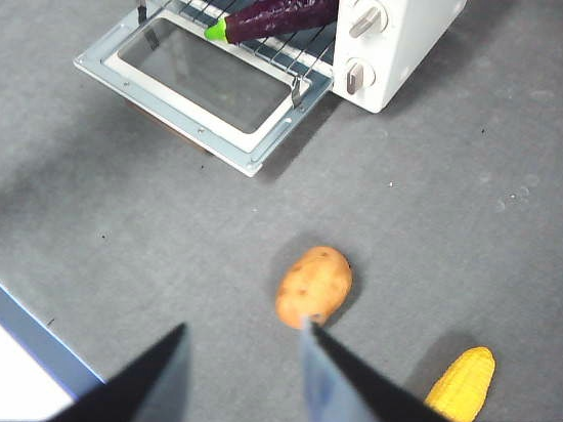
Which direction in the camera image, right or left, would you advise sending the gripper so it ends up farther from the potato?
left

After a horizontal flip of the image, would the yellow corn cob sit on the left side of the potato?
yes

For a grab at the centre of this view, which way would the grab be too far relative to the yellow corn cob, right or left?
left

